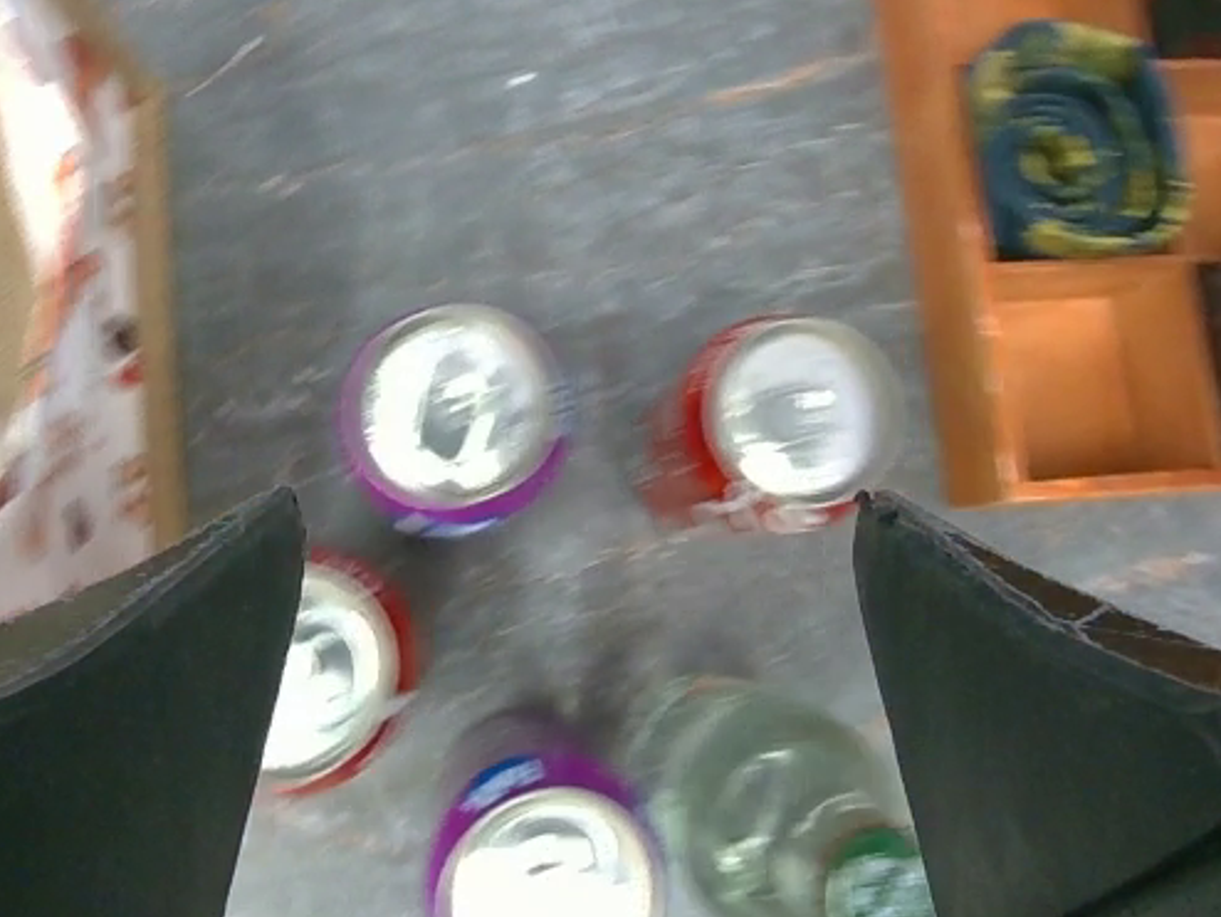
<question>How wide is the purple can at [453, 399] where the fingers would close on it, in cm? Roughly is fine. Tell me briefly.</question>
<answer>About 6 centimetres across.</answer>
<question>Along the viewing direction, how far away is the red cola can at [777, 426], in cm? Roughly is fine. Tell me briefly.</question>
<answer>Close to 27 centimetres.</answer>
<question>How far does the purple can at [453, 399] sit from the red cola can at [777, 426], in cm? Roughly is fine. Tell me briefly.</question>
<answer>~9 centimetres</answer>
